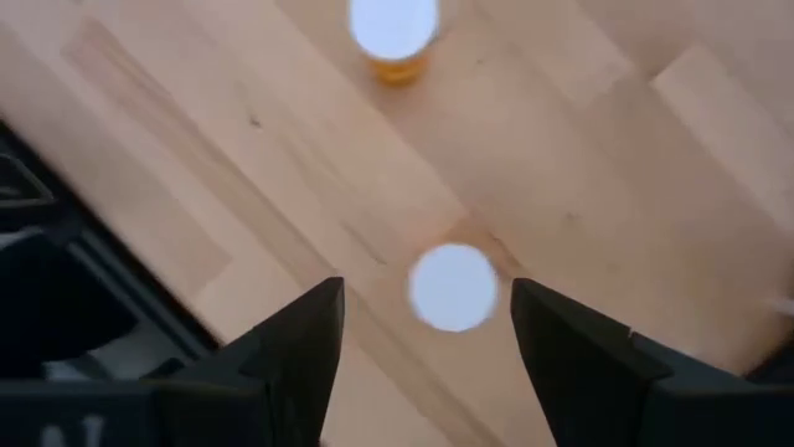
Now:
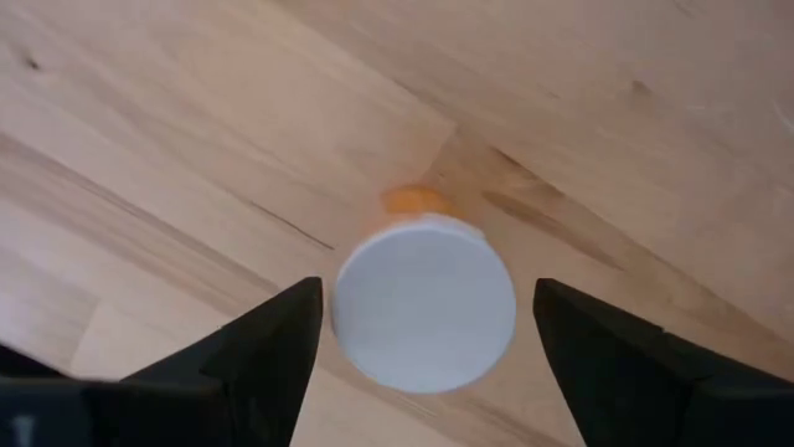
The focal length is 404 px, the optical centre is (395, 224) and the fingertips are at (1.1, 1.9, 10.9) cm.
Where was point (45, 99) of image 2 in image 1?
[254, 141]
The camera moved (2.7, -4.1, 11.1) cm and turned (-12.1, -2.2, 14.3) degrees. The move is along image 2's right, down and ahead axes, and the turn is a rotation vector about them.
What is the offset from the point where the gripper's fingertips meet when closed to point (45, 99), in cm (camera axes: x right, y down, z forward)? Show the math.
Same point in image 1: (254, 141)
Lens distortion: small
With the camera's turn undone = (254, 141) rotated by (12.1, 2.2, -14.3) degrees = (236, 88)
Shift in x = 236 - 45 = 191 px
Pixels from centre = 236 - 395 = -159 px
Depth = (focal length * move right - pixels from centre * move ahead) / shift = (404 * 2.7 - (-159) * 11.1) / 191 = (1090.8 - (-1764.9)) / 191 = 2855.7 / 191 = 15.0 cm
Right of the camera ~ -13.2 cm
Down from the camera ~ -4.7 cm
From the fingertips = (right, down, depth) - fingertips = (-13.2, -4.7, 15.0) - (1.1, 1.9, 10.9) = (-14.3, -6.6, 4.1) cm
Is that point where the fingertips would close? no
